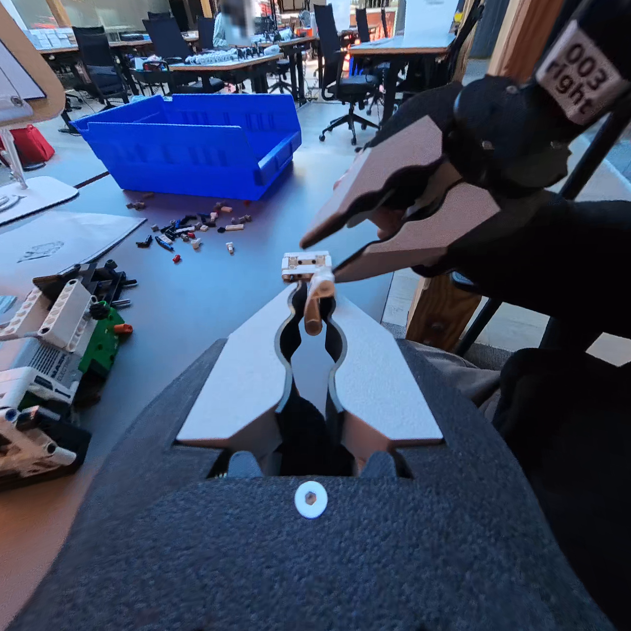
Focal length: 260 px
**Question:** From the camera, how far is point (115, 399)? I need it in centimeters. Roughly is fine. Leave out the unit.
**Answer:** 21

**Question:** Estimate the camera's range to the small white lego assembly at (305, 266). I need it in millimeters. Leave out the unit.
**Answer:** 292

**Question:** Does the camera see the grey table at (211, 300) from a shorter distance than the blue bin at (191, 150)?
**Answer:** Yes.

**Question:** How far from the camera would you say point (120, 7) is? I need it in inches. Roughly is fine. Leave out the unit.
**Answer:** 189

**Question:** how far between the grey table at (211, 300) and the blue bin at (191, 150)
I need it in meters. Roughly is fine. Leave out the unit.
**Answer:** 0.25

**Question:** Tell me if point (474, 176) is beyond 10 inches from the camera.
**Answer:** No.

